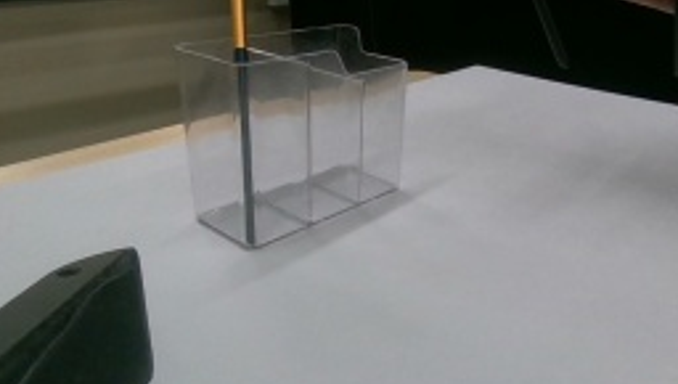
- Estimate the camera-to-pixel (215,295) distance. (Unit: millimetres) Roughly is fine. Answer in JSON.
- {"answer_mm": 276}
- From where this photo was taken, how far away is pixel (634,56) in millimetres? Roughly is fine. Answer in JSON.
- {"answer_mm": 1158}
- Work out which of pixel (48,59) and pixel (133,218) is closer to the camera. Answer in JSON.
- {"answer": "pixel (133,218)"}
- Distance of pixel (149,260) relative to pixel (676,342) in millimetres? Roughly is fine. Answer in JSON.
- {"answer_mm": 259}
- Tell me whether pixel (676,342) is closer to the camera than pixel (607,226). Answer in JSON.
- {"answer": true}
